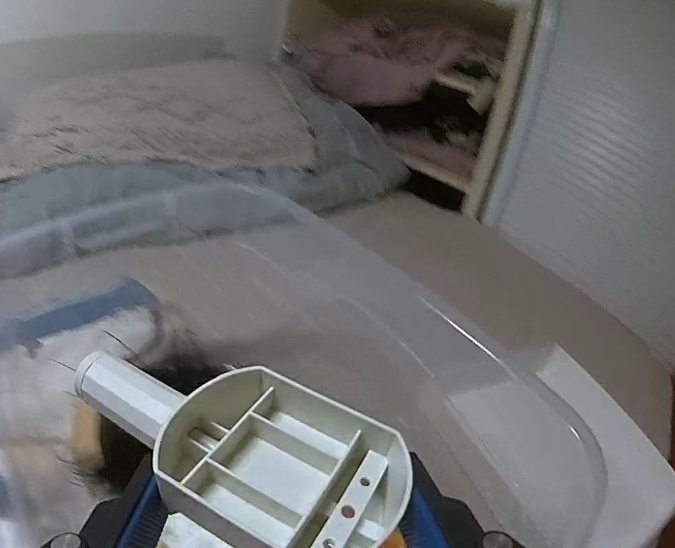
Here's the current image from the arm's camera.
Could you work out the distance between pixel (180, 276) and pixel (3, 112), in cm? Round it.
75cm.

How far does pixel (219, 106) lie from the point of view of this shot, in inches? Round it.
33in.

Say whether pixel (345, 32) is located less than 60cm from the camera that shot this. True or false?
False.

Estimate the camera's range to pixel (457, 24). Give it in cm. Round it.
109cm.

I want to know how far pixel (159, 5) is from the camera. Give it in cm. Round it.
95cm.

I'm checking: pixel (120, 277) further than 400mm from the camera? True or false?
True.

